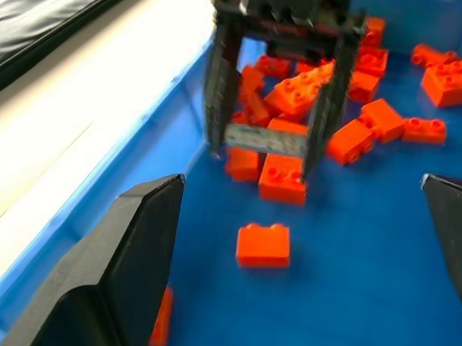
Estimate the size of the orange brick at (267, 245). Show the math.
True span ≈ 3.0 cm
Opposite edges: (237, 245), (290, 245)
Apparent span = 290 - 237 = 53 px
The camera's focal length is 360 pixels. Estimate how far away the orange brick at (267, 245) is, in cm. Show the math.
Distance = focal length · true span / apparent span = 360 · 3.0 / 53 = 20.4 cm
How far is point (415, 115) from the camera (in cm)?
27.8
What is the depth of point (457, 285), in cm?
8.4
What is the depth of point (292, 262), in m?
0.211
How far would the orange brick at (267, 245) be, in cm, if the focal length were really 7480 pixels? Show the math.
Distance = focal length · true span / apparent span = 7480 · 3.0 / 53 = 423.4 cm
